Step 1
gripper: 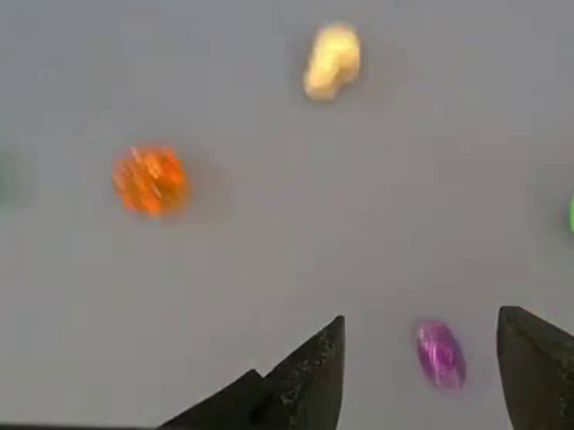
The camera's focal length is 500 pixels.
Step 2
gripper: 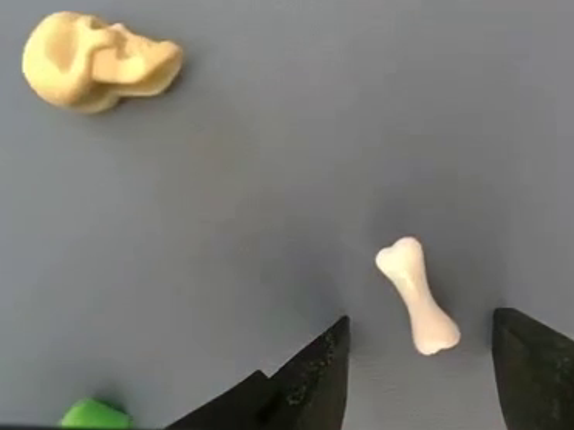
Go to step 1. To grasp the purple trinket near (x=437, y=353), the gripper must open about 1.5 centimetres.
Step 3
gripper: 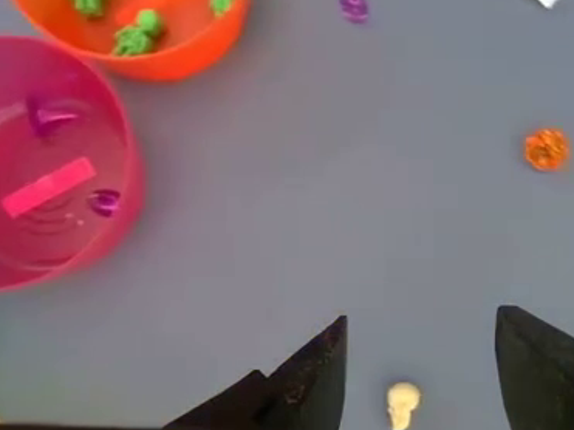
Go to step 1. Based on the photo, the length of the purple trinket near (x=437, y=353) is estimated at 2.2 centimetres.
